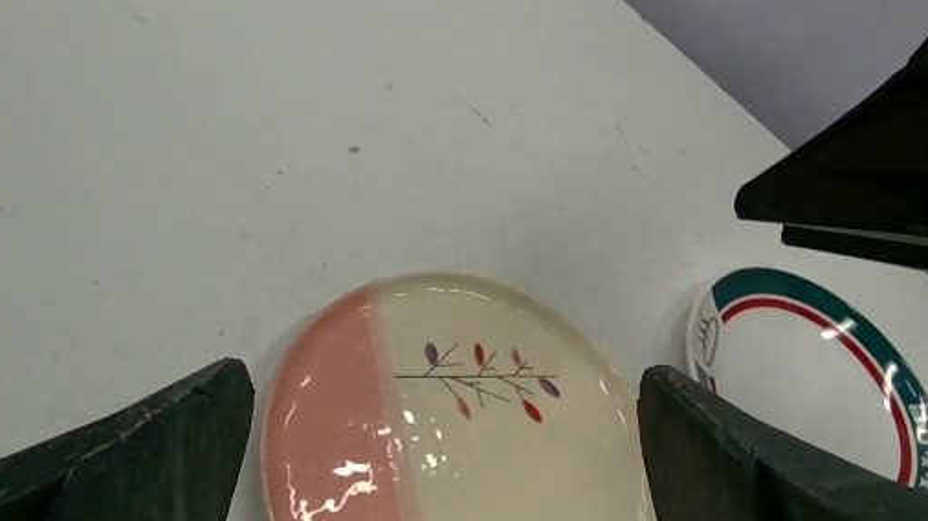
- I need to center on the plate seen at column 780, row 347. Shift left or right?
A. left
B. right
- B.
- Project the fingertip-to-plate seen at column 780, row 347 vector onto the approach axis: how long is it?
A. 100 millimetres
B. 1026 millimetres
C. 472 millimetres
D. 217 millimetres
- D.
